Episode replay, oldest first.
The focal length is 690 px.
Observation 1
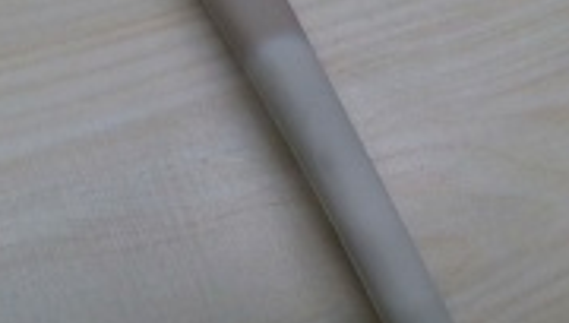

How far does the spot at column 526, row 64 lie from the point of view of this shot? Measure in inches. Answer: 7.2 in
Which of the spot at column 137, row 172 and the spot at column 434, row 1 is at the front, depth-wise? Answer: the spot at column 137, row 172
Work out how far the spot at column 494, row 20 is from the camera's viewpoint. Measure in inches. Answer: 7.4 in
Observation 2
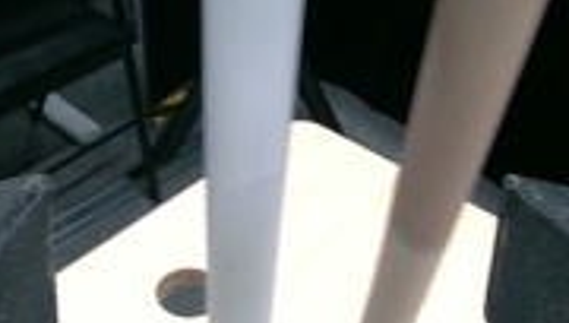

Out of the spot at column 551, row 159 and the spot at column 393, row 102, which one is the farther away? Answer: the spot at column 393, row 102
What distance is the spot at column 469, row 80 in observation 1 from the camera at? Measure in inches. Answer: 7.0 in
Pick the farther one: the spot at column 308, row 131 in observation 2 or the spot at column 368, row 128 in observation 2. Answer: the spot at column 368, row 128 in observation 2
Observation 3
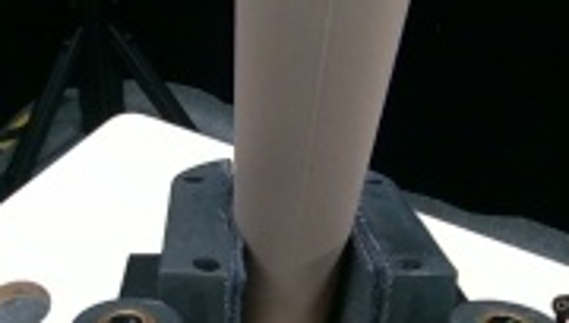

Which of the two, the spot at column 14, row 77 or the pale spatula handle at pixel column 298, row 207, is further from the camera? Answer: the spot at column 14, row 77
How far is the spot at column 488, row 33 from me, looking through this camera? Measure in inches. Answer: 51.0 in
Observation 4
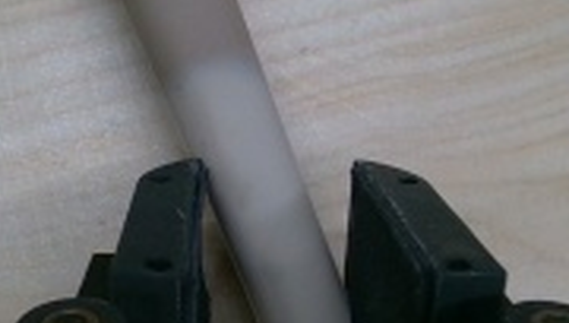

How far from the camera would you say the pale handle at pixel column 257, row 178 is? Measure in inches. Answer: 3.7 in
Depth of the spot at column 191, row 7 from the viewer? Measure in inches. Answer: 4.4 in
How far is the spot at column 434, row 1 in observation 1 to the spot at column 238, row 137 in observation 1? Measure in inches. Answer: 2.6 in
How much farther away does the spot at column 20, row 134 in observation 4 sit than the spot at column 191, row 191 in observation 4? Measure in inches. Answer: 1.0 in
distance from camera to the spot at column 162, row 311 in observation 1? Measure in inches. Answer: 5.9 in
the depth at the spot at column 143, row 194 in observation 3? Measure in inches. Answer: 22.6 in
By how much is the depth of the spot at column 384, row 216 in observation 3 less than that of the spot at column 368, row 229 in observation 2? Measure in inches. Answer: 19.7 in
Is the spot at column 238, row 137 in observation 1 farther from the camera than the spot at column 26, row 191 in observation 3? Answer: no
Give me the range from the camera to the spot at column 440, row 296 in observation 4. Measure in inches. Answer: 2.9 in
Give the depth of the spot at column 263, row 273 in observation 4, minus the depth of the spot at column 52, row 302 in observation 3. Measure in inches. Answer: -14.8 in
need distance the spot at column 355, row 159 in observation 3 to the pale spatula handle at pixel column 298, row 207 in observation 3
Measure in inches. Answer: 0.3 in
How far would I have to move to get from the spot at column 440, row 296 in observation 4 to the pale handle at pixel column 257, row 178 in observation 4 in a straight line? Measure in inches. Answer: 1.2 in
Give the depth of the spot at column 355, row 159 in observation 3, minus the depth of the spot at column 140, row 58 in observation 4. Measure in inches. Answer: -1.6 in
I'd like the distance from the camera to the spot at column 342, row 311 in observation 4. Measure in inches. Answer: 3.7 in
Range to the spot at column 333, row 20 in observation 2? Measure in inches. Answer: 66.7 in
